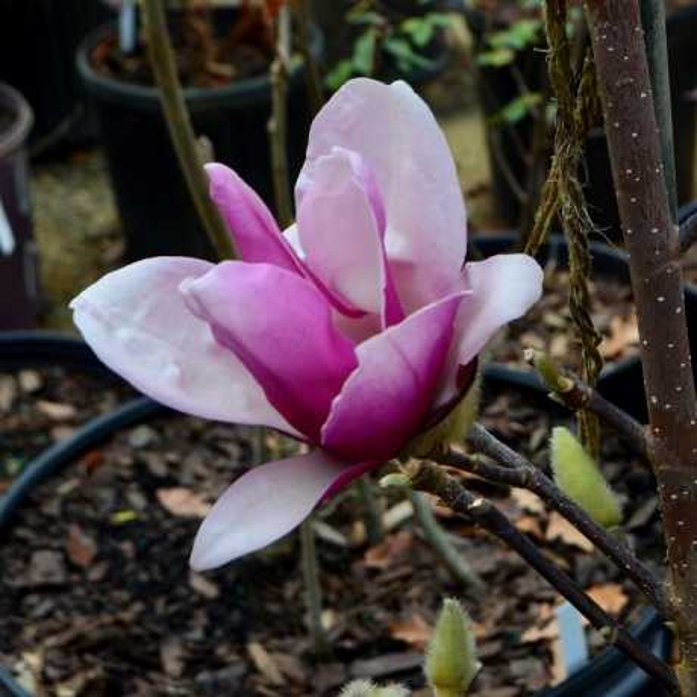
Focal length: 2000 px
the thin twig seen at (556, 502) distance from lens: 30in.
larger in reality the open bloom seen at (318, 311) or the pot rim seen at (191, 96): The pot rim.
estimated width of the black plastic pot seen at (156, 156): 10in.
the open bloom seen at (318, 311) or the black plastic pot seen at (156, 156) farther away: The black plastic pot.
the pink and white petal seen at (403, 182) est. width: 2in.
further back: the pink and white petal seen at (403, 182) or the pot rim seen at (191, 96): The pot rim.
